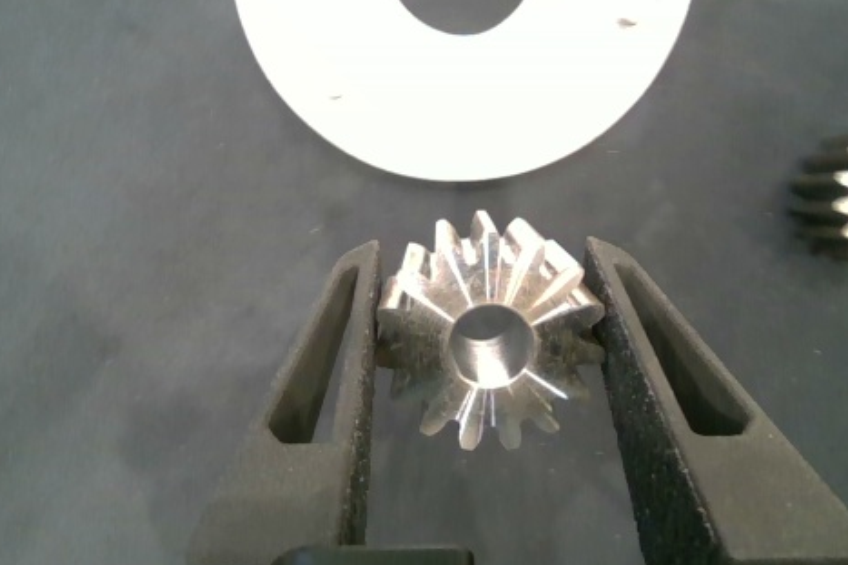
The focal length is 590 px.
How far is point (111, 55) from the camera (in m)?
0.188
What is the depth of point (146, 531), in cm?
21.3
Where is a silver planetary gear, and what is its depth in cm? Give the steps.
Location: (489, 311)
Edges: (490, 217), (490, 426)
Size in pixels = 426 - 217 = 209 px
Actual size: about 3.9 cm
Distance = focal length * actual size / size in pixels = 590 * 3.9 / 209 = 11.0 cm
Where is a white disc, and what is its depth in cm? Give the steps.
Location: (445, 106)
Edges: (264, 70), (658, 70)
Size in pixels = 658 - 264 = 394 px
Actual size: about 12.0 cm
Distance = focal length * actual size / size in pixels = 590 * 12.0 / 394 = 18.0 cm
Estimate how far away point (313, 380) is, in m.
0.089
